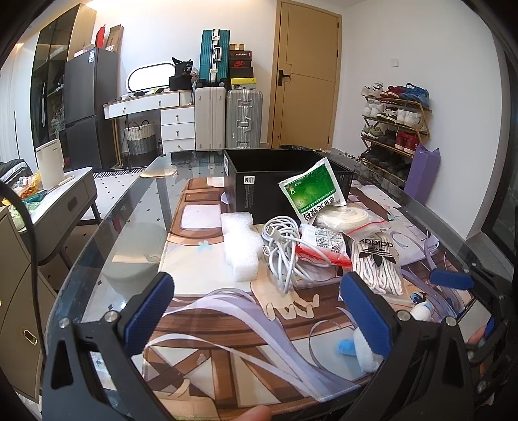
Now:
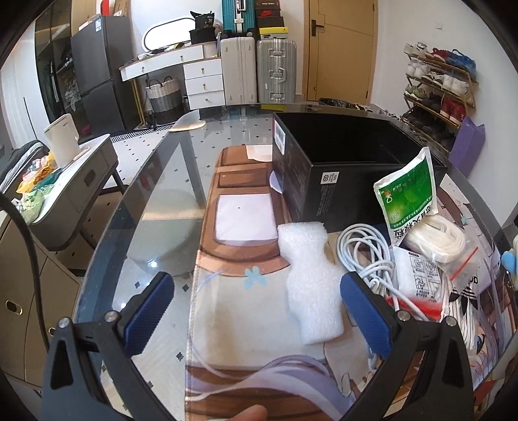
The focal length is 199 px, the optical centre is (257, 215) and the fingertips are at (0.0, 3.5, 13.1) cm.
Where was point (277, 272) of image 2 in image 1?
[219, 243]
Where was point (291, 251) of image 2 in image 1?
[227, 226]
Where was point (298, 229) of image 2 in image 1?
[232, 215]
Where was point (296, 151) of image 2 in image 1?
[231, 168]
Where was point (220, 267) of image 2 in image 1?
[183, 241]
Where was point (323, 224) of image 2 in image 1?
[252, 215]
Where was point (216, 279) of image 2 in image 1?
[179, 247]
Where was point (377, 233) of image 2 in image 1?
[290, 219]
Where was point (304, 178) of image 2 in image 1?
[235, 183]
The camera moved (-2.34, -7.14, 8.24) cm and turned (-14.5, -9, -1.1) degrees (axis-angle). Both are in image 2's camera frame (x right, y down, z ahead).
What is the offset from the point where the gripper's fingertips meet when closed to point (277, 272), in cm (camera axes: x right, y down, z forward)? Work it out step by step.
Same point in image 1: (219, 243)
Lens distortion: small
Without the rotation = (219, 243) rotated by (14.5, 9, 1.1) degrees = (251, 192)
Disparity in y = 192 − 272 = -80 px
Pixels from centre = 192 − 215 = -23 px
Depth = (focal length × move down − pixels from centre × move ahead) ÷ disparity = (199 × (-7.14) − (-23) × 8.24) ÷ (-80) = (-1420.86 − (-189.52)) ÷ (-80) = -1231.34 ÷ (-80) = 15.4 cm
Right of the camera ≈ 1.5 cm
Down from the camera ≈ 4.6 cm
Offset = (right, down, depth) − fingertips = (1.5, 4.6, 15.4) − (0.0, 3.5, 13.1) = (1.5, 1.1, 2.3) cm
Would closing now pinch that exact spot? no
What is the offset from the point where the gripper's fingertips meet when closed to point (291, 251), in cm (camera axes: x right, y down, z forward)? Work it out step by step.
Same point in image 1: (227, 226)
Lens distortion: small
Without the rotation = (227, 226) rotated by (14.5, 9, 1.1) degrees = (259, 175)
Disparity in y = 175 − 251 = -76 px
Pixels from centre = 175 − 215 = -40 px
Depth = (focal length × move down − pixels from centre × move ahead) ÷ disparity = (199 × (-7.14) − (-40) × 8.24) ÷ (-76) = (-1420.86 − (-329.6)) ÷ (-76) = -1091.26 ÷ (-76) = 14.4 cm
Right of the camera = (x − centre x) × depth ÷ focal length = (291 − 257) × 14.4 ÷ 199 = 2.5 cm
Down from the camera = (y − centre y) × depth ÷ focal length = (251 − 215) × 14.4 ÷ 199 = 2.6 cm
Offset = (right, down, depth) − fingertips = (2.5, 2.6, 14.4) − (0.0, 3.5, 13.1) = (2.5, -0.9, 1.3) cm
Would closing now pinch that exact spot? maybe
